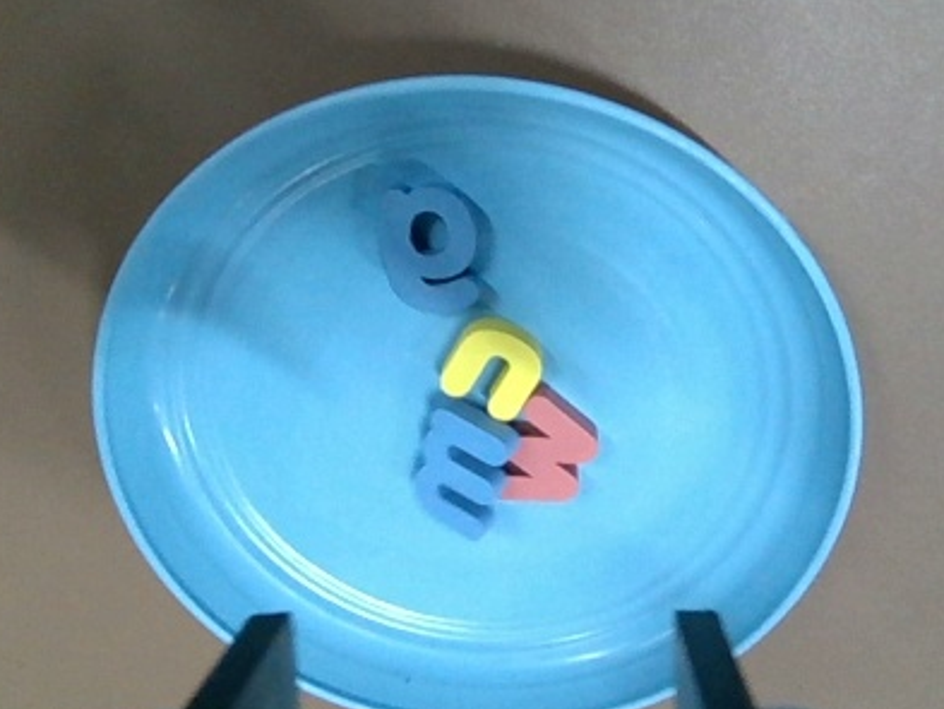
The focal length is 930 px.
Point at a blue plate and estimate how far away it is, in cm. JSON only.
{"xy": [265, 376], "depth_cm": 25.2}
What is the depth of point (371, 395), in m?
0.255
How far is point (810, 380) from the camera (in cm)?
24.0
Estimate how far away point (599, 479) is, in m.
0.264
